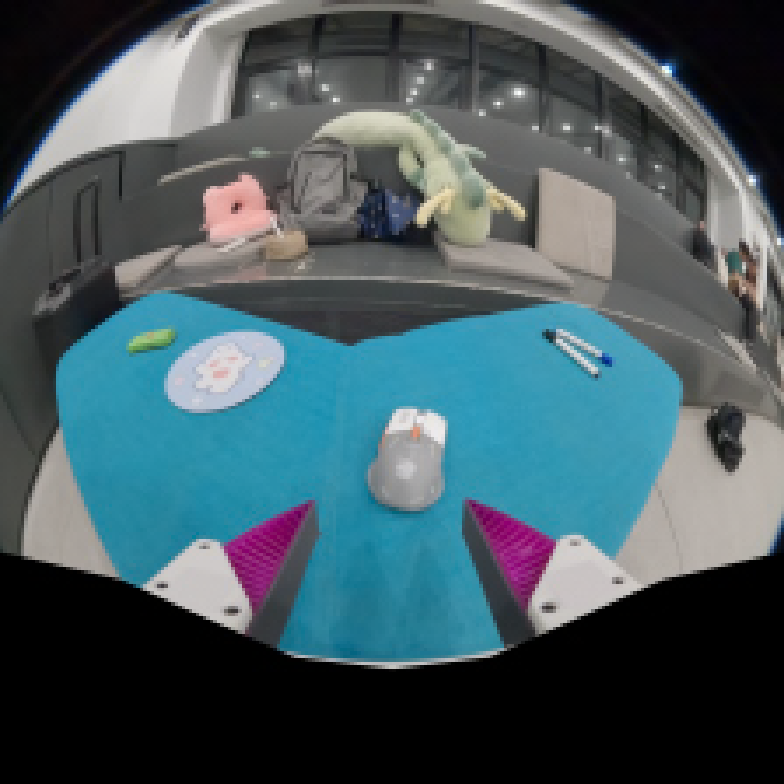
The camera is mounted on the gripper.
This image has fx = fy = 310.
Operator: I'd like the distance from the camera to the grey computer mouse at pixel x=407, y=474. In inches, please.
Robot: 10.3 in
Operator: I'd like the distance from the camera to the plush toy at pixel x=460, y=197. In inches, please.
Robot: 32.7 in
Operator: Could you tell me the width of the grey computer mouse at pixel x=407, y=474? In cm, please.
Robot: 5.5 cm
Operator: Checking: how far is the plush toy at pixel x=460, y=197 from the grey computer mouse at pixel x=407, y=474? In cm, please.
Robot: 92.2 cm
